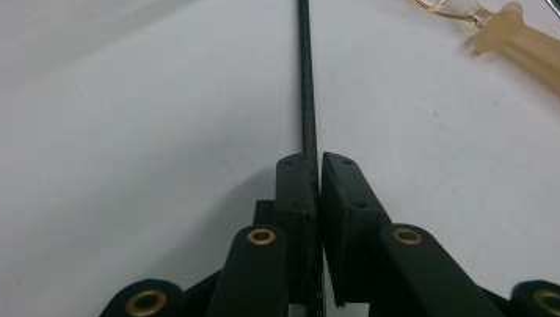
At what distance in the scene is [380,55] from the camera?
14.0 cm

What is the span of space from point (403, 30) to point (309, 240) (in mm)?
112

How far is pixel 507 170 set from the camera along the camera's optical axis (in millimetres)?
122

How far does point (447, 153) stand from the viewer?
0.124m

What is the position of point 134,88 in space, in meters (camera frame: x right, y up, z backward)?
(-0.055, 0.026, -0.127)

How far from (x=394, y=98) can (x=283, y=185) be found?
0.072 metres

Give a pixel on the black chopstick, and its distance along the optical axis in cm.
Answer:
(306, 72), 13.3 cm

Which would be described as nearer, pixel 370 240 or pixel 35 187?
pixel 370 240

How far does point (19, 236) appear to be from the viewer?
103 millimetres

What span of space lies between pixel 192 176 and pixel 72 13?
9.0 cm

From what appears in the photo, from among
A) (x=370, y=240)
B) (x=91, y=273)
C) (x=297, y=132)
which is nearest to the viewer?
(x=370, y=240)

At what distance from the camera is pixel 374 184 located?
0.117m

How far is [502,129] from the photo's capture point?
0.130 m

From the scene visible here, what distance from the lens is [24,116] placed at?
0.392 ft

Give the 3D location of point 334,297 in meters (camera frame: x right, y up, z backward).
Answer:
(0.013, -0.032, -0.079)

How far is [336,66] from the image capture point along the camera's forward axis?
137 mm

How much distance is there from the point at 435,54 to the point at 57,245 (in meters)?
0.156

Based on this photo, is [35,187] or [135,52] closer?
[35,187]
